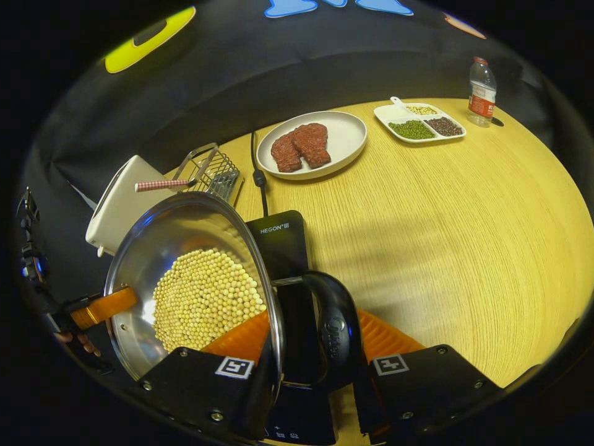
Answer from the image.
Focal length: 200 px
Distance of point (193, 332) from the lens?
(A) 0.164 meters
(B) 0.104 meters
A
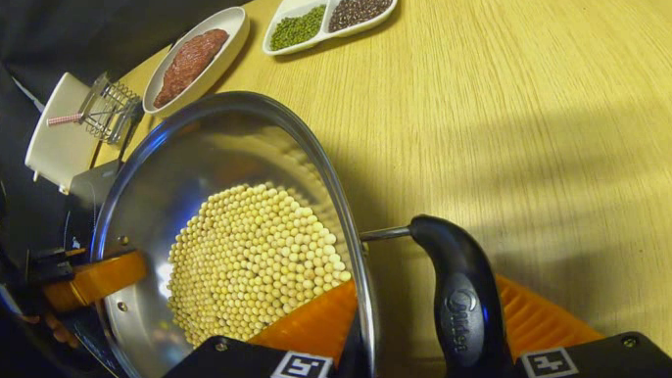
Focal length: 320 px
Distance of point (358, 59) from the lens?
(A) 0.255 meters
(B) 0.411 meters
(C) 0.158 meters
A
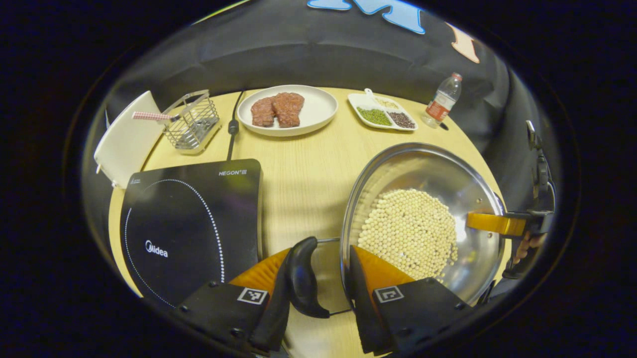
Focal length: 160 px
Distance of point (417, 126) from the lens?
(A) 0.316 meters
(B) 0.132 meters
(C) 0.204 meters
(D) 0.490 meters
A
